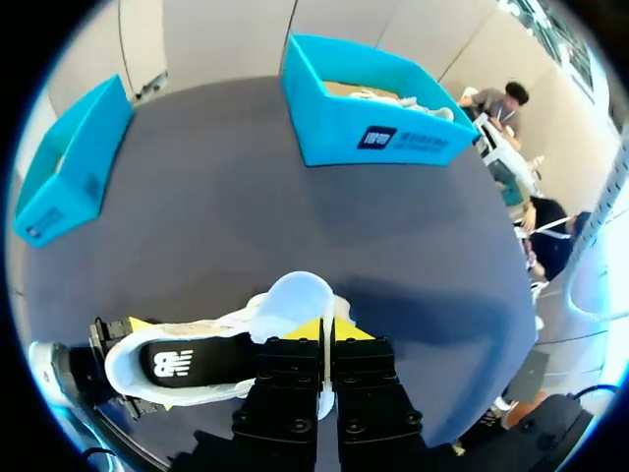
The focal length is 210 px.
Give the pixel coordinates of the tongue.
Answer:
(293, 294)

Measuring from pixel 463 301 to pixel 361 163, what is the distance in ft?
1.092

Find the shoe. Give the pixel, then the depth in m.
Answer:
[221,324], 0.198 m

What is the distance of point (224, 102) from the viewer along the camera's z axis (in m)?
0.332

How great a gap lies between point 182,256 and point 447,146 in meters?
0.521

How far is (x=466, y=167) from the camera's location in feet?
1.612

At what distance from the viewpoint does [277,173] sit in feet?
1.016

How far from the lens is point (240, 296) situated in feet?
0.790

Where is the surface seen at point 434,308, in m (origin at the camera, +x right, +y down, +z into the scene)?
(0.184, 0.114, 0.310)

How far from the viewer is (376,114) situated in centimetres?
24.4

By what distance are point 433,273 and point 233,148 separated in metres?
0.412

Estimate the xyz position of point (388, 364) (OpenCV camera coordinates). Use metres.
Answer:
(0.025, 0.049, 0.071)

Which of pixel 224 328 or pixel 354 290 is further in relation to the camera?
pixel 354 290

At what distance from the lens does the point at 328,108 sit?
217 mm

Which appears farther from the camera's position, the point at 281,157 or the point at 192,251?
the point at 281,157

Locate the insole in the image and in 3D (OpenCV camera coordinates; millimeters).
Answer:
[192,362], at (-151, 134, 164)

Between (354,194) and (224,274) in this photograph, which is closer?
(224,274)

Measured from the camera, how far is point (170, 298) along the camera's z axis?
0.210m

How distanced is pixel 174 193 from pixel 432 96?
24.43 inches

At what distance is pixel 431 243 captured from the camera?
35.1 cm
